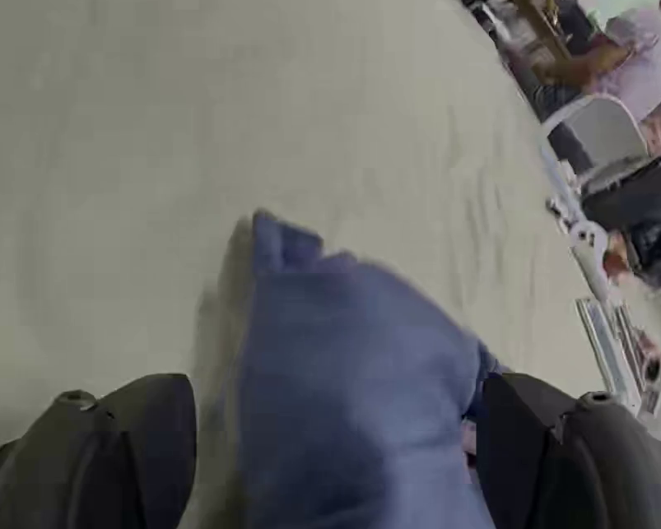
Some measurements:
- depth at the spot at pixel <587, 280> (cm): 65
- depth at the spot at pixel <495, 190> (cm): 45
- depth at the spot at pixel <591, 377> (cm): 48
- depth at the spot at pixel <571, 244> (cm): 66
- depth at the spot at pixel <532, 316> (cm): 40
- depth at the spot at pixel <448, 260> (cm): 31
